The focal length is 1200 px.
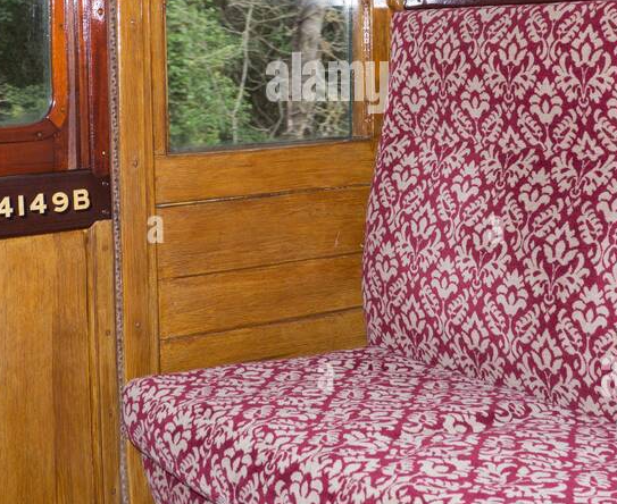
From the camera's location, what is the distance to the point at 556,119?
9.35 feet

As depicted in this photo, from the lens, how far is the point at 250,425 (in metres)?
2.68

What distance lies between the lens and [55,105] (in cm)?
317

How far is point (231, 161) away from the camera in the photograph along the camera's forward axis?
3.43m

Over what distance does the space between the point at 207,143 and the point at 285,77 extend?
33 cm

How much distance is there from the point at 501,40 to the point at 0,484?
1.73 m

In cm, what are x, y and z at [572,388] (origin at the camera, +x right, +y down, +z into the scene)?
(59, 30, 269)

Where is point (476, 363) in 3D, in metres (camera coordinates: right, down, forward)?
(0.41, 0.27, 2.97)

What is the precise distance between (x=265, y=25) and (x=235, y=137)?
35 centimetres

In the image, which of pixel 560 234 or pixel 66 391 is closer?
pixel 560 234

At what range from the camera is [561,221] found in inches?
110

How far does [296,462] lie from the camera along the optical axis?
247 cm

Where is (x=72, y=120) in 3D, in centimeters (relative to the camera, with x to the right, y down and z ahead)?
(-63, -35, 320)

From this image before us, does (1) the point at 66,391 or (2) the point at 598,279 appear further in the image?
(1) the point at 66,391

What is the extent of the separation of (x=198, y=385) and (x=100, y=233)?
1.80ft

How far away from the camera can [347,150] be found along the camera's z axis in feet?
12.0

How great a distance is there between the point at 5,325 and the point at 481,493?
4.85 ft

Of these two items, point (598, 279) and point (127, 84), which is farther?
point (127, 84)

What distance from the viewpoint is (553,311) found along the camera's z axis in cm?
275

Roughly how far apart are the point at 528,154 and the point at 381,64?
0.93m

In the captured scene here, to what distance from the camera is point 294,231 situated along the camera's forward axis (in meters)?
3.57
